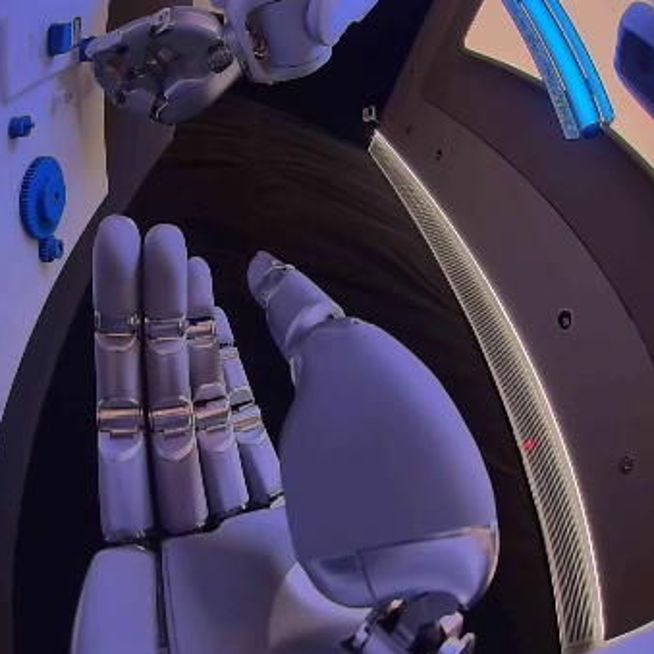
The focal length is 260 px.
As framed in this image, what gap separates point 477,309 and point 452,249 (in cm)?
41.6

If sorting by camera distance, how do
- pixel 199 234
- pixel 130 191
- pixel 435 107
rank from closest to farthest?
pixel 130 191, pixel 199 234, pixel 435 107

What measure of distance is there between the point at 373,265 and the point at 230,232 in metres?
0.70

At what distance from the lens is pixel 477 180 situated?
153.9 cm

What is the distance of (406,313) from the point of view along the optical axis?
1.19 m

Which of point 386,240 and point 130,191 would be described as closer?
point 130,191

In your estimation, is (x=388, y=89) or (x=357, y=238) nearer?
(x=357, y=238)

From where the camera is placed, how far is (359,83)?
235.9 centimetres

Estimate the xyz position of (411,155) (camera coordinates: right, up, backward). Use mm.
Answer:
(806, 1275, -2187)

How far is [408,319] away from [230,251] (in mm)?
797

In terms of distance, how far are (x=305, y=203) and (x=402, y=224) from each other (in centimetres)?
81.1

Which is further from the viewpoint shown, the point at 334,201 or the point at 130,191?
the point at 334,201

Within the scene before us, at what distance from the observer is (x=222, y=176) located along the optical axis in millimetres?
1164

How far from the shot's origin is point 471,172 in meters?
1.59

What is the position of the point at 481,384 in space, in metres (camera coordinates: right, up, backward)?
(0.782, -0.217, -1.178)

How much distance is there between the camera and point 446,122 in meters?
1.82

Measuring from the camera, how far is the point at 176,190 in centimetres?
96.1

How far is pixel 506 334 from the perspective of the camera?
1239 mm

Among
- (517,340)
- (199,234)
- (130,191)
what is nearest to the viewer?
(130,191)

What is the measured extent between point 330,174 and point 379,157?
113.8 centimetres

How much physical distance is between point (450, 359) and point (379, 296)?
418mm

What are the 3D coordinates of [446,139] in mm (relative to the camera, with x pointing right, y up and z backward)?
(985, 1212, -1817)

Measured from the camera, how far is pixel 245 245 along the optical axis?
0.95 m
